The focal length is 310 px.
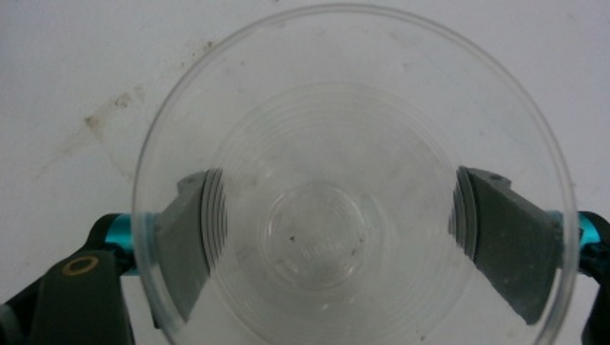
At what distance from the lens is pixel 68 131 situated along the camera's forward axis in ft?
0.483

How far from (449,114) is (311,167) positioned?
0.252ft

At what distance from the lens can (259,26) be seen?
169 millimetres

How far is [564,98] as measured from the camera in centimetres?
16.6

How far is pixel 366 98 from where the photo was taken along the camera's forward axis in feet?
0.524

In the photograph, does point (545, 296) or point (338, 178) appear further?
point (338, 178)

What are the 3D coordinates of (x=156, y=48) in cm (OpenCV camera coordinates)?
(-7.7, -6.5, 16.2)

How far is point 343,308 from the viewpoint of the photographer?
0.132m

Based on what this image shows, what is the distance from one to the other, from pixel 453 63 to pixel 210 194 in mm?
143

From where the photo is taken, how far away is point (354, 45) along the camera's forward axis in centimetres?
16.8

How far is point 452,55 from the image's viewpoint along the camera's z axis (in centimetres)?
17.0

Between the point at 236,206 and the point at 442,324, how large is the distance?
102mm

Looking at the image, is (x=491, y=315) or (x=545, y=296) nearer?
(x=545, y=296)

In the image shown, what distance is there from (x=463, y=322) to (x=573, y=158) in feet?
0.331

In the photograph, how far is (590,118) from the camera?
0.536 feet

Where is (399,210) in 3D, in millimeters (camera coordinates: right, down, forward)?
(44, 18, 144)

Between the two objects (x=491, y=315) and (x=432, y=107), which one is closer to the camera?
(x=491, y=315)

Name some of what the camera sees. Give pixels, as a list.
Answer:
- clear plastic cup [317, 237]
